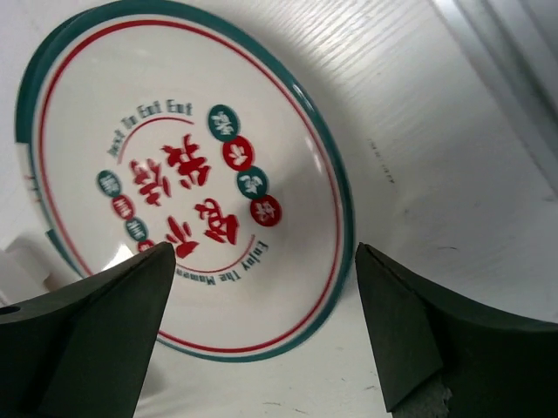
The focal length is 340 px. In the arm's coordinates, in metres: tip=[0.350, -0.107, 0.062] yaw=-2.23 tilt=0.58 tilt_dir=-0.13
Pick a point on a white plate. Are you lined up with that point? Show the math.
White plate: at (163, 128)
Spot straight below the gripper: (293, 215)
Error right in the picture ~ -0.076 m
Error up in the picture ~ 0.043 m
Picture right, in the arm's axes = (cos(yaw), sin(yaw)) = (cos(-2.23), sin(-2.23)) = (-0.612, -0.790)
Picture up, in the arm's axes = (-sin(yaw), cos(yaw)) = (0.790, -0.612)
Move = error right * picture right + error up * picture up = -0.076 * (-0.612, -0.790) + 0.043 * (0.790, -0.612) = (0.080, 0.034) m
New position = tip + move = (0.350, -0.107) + (0.080, 0.034) = (0.430, -0.073) m
Length of the move = sqrt(0.080**2 + 0.034**2) = 0.087 m
Lined up (within 0.02 m)? 0.087 >= 0.02, so no
